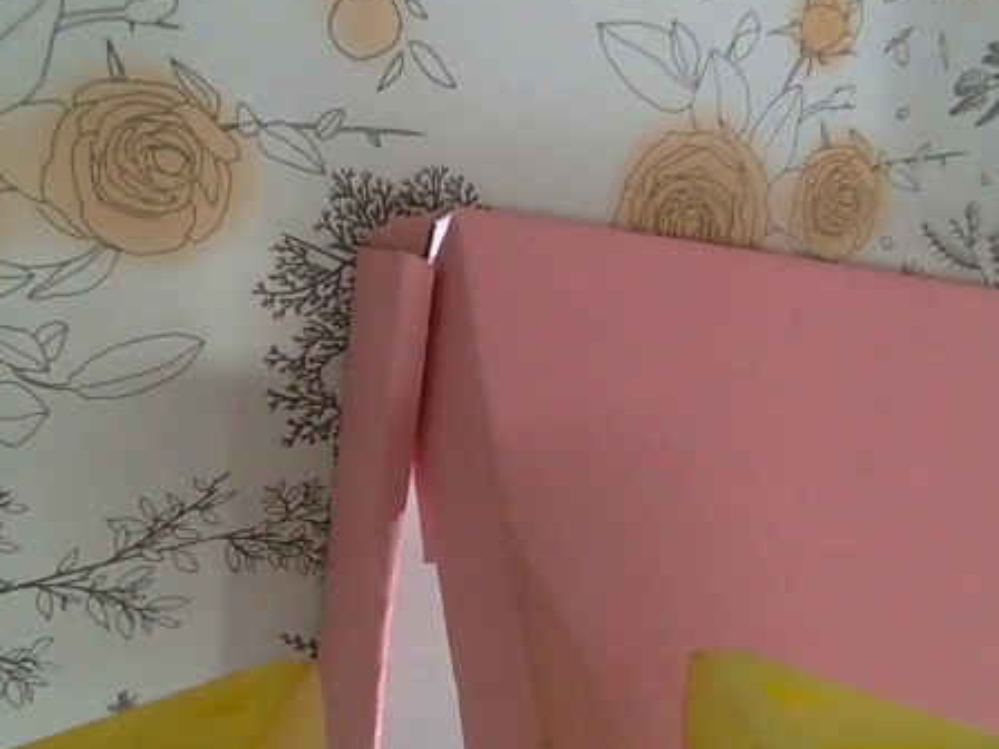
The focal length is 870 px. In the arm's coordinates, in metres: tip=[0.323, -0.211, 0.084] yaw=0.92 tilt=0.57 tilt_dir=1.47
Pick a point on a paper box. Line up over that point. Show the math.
Paper box: at (906, 489)
Going straight down, the gripper lands at: (322, 525)
Offset right in the picture ≈ 0.093 m
Offset up in the picture ≈ 0.004 m
Picture right, in the arm's axes = (cos(yaw), sin(yaw)) = (cos(0.92), sin(0.92)) = (0.606, 0.796)
Picture up, in the arm's axes = (-sin(yaw), cos(yaw)) = (-0.796, 0.606)
Move = offset right × picture right + offset up × picture up = 0.093 × (0.606, 0.796) + 0.004 × (-0.796, 0.606) = (0.053, 0.076) m
Goal = tip + move = (0.323, -0.211) + (0.053, 0.076) = (0.376, -0.135) m
Distance to move = √(0.053² + 0.076²) = 0.093 m
Lined up to begin with (within 0.02 m)? 0.093 ≥ 0.02, so no
